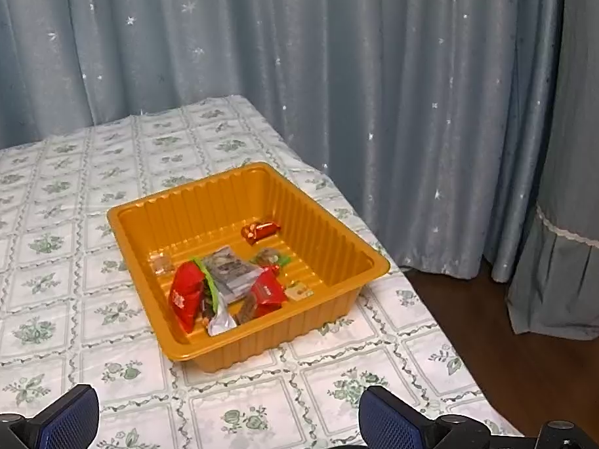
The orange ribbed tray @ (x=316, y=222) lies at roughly 20.6 inches from the camera.
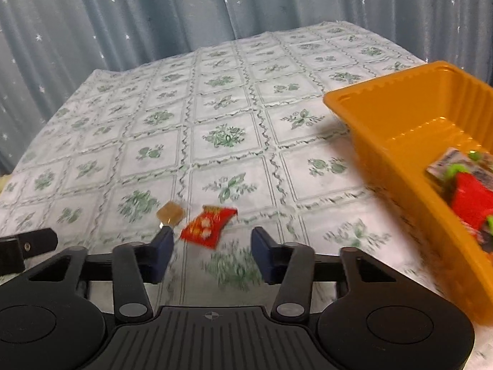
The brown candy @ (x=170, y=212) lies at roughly 9.9 inches from the camera.
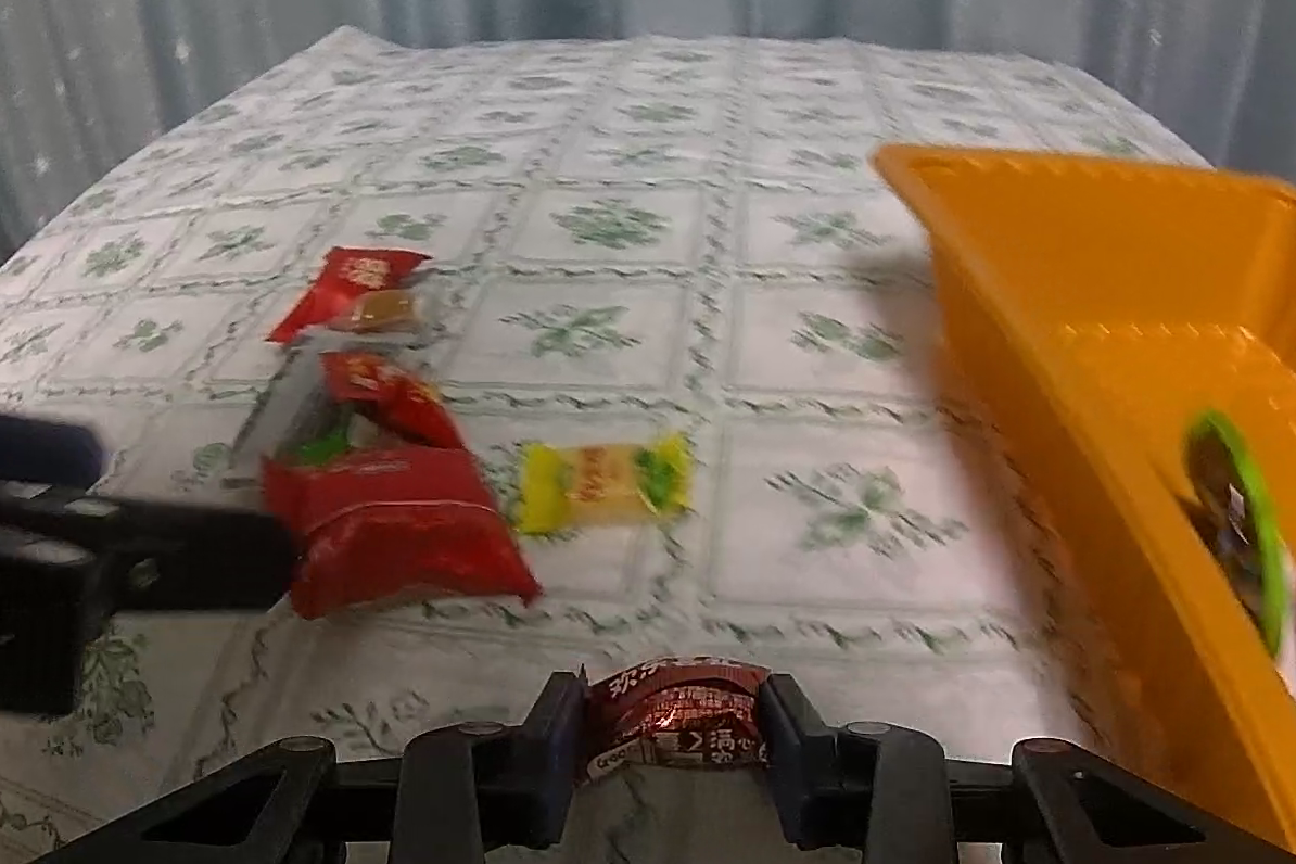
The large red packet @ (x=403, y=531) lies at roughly 7.1 inches from the camera.
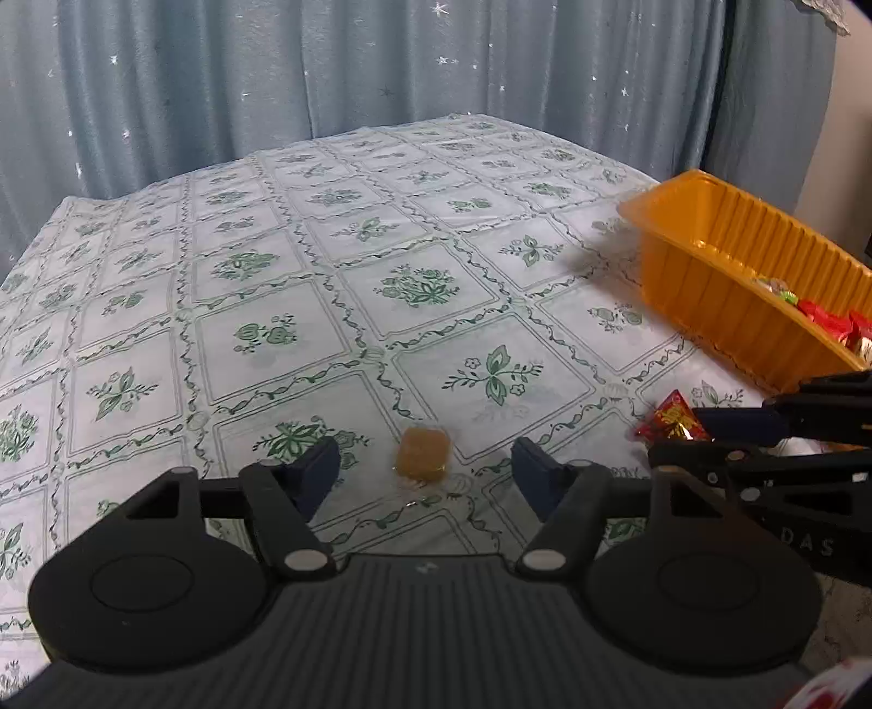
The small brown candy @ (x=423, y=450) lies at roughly 6.6 inches from the camera.
